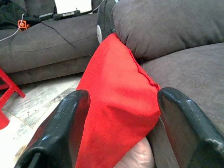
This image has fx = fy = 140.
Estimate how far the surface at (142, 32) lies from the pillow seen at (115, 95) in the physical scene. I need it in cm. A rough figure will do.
The distance is about 19 cm.
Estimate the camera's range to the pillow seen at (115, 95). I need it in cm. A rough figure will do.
Estimated at 26 cm.
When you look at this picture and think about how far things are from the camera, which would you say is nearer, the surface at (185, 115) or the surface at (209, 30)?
the surface at (185, 115)
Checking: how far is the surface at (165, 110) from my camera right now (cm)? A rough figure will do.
The depth is 9 cm.
